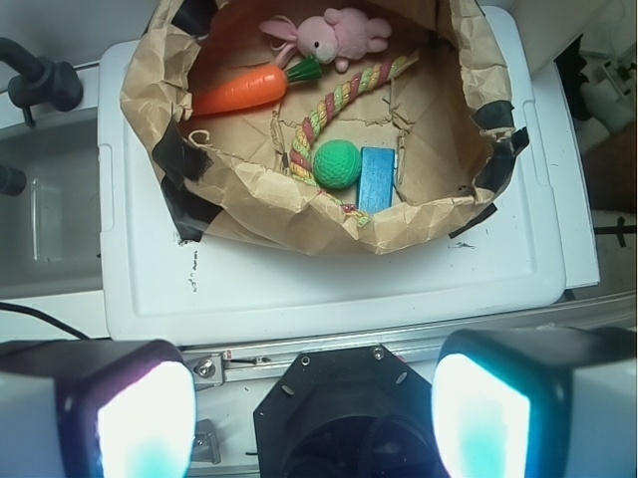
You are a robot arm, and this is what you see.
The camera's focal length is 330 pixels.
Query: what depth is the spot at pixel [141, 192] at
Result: 29.8 cm
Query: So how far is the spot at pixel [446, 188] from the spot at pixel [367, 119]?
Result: 9.6 cm
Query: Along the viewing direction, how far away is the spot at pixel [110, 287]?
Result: 29.1 cm
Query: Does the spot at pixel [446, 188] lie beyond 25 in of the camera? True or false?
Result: false
